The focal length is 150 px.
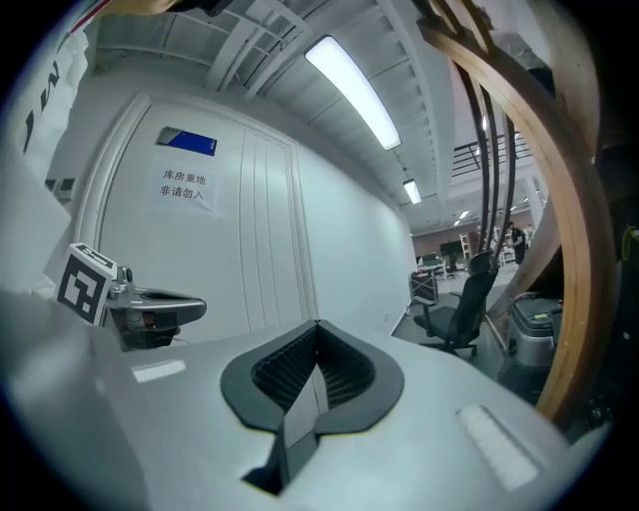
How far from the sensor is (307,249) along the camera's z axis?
0.872m

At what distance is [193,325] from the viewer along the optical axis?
418 mm

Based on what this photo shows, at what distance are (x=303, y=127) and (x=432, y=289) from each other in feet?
11.139

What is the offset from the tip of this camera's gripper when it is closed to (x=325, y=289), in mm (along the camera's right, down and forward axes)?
(58, 201, 867)

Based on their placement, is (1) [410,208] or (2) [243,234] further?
(1) [410,208]

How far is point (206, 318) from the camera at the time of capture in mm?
458

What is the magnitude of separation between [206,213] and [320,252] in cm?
69.7

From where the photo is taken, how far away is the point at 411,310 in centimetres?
246.5

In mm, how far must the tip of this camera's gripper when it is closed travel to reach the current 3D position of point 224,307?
574

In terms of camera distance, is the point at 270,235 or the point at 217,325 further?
the point at 270,235

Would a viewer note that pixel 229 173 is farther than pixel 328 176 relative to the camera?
No

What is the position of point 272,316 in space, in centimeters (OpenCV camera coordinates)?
(-21.7, 30.9, 66.0)

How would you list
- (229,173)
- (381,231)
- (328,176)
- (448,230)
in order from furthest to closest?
(448,230) > (381,231) > (328,176) > (229,173)

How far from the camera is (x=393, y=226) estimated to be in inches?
105.04

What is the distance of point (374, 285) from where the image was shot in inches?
61.04

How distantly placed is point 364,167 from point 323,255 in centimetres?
171.7

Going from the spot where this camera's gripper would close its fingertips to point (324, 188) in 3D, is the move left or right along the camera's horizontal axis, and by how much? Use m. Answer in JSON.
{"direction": "right", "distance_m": 0.063}

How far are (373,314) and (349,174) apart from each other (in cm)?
159.7

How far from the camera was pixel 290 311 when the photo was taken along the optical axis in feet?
2.413

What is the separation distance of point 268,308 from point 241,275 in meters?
0.197

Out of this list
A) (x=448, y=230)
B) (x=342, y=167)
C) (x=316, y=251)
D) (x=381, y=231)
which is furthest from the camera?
(x=448, y=230)

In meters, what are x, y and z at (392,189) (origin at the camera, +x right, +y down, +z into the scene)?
(1.481, -1.238, 2.688)

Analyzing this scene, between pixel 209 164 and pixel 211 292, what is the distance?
0.568 meters

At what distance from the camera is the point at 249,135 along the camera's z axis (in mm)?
717

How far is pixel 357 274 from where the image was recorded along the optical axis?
1320mm

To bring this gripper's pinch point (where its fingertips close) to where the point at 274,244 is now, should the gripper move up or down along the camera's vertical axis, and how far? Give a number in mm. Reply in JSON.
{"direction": "up", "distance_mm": 91}

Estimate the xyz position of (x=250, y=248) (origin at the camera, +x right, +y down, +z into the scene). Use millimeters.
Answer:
(-309, -16, 650)
